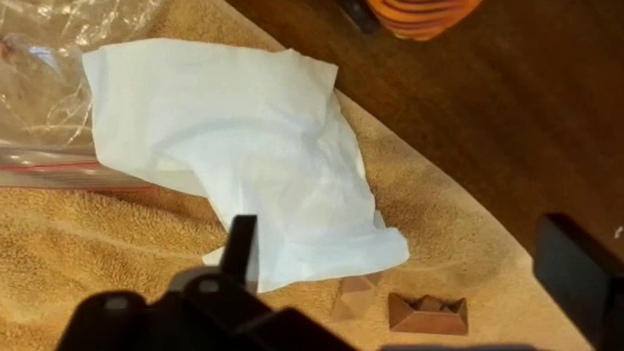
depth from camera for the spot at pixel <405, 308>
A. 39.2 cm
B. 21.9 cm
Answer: A.
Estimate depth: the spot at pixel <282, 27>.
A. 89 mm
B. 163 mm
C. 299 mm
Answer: C.
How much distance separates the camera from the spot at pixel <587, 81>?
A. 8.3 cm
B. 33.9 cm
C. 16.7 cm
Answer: B.
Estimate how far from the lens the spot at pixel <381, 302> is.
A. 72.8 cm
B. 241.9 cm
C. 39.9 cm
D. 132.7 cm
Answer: C.
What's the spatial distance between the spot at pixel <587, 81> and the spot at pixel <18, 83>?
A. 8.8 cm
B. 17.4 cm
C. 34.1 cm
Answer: C.
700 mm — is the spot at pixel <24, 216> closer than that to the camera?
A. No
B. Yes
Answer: B.
